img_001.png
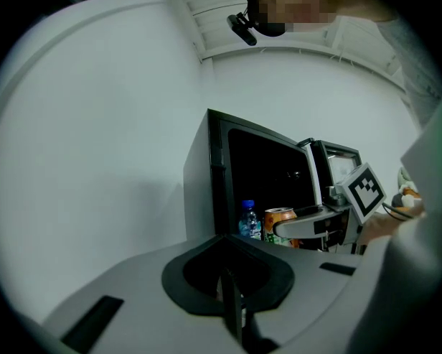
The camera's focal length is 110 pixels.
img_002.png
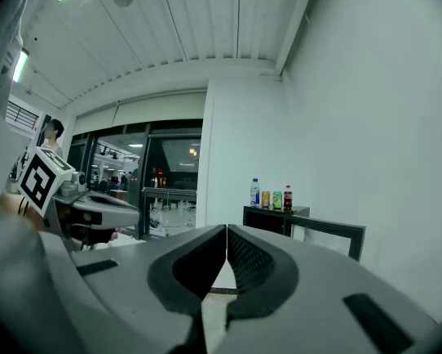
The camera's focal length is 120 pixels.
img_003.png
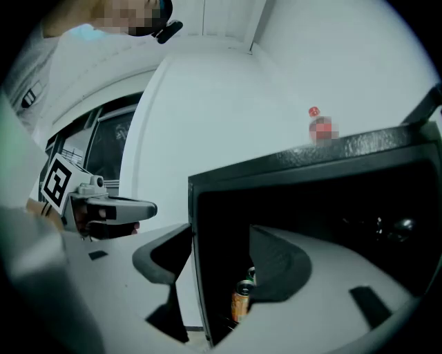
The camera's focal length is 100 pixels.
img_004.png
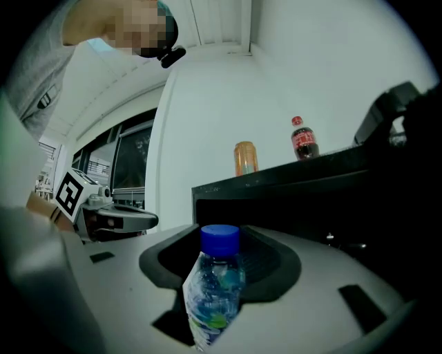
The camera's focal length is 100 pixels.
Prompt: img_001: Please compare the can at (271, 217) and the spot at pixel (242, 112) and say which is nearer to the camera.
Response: The can at (271, 217).

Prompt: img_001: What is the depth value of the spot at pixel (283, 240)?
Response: 15.8 centimeters.

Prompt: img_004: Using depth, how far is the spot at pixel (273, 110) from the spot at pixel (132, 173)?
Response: 151.4 centimeters.

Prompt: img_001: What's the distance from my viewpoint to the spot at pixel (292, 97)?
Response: 79.2 centimeters.

